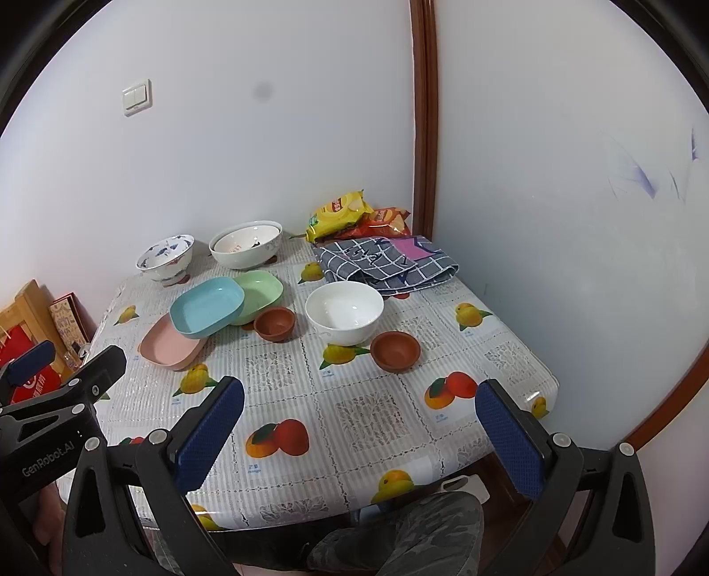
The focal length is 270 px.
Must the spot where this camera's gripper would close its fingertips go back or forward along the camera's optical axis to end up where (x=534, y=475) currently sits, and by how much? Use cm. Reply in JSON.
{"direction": "back", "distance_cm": 7.2}

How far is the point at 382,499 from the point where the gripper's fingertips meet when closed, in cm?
23.8

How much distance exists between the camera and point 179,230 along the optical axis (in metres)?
0.647

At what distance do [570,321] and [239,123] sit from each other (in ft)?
2.930

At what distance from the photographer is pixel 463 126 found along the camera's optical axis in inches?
22.16

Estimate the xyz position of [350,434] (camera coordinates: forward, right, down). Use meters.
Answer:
(0.313, -0.012, 0.165)

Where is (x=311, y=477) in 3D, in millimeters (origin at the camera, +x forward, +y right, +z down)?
(266, -57, 203)

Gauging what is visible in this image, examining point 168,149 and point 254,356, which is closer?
point 254,356

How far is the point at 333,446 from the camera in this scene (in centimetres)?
29.9

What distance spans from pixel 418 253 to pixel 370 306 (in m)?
0.218

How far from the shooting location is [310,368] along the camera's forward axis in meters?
0.396

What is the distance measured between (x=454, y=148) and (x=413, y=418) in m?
0.672

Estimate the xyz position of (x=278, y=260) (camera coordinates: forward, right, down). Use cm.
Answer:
(65.8, -20.6, -10.5)

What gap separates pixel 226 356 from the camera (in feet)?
1.345

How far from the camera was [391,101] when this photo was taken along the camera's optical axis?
2.073ft

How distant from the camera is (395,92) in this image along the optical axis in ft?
2.025

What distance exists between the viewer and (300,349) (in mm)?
429

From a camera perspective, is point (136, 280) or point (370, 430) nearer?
point (370, 430)

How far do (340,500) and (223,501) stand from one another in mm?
141

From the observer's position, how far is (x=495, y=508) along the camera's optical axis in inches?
23.98

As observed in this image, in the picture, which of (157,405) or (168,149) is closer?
(157,405)

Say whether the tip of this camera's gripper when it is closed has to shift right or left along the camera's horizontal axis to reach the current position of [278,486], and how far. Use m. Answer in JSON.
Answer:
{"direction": "left", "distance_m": 0.095}

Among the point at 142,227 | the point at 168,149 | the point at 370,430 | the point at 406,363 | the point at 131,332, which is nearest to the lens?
the point at 370,430

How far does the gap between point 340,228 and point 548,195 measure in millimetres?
499

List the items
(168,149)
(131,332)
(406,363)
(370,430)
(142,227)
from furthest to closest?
1. (142,227)
2. (168,149)
3. (131,332)
4. (406,363)
5. (370,430)

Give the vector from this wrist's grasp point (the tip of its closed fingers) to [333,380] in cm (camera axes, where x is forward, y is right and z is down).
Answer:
(24.8, -3.9, 7.6)

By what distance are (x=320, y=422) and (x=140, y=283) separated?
0.678 meters
